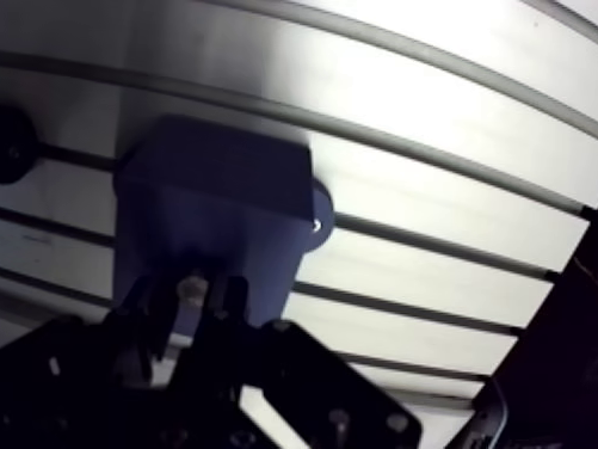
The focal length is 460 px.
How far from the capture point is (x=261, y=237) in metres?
0.172

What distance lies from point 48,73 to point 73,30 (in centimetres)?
2.9

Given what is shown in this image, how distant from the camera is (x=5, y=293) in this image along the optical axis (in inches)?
11.07

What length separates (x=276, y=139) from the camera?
22.6 cm

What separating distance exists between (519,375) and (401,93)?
189.2 cm

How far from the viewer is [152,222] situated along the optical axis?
168 millimetres

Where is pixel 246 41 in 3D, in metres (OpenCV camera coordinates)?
(-0.024, -0.087, 0.203)

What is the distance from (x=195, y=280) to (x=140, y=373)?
0.154ft

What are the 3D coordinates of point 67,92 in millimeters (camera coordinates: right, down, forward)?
(-121, -71, 212)

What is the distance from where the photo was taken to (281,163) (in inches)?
8.05

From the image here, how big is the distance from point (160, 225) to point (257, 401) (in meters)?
0.198

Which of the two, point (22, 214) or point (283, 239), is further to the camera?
point (22, 214)

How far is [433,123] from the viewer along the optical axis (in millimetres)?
224

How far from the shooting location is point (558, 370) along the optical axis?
5.683 feet

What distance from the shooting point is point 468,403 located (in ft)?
1.086

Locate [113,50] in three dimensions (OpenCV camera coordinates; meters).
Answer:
(-0.091, -0.087, 0.202)

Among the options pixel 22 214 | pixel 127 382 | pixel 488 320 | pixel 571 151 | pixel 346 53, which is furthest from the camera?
pixel 488 320

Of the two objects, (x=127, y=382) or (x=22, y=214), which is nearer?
(x=127, y=382)

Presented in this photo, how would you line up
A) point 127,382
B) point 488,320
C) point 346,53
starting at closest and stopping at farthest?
point 127,382 → point 346,53 → point 488,320

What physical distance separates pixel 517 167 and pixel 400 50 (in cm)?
9.3

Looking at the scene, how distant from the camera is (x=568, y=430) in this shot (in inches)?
77.64

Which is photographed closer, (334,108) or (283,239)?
(283,239)

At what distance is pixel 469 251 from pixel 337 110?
0.124 meters
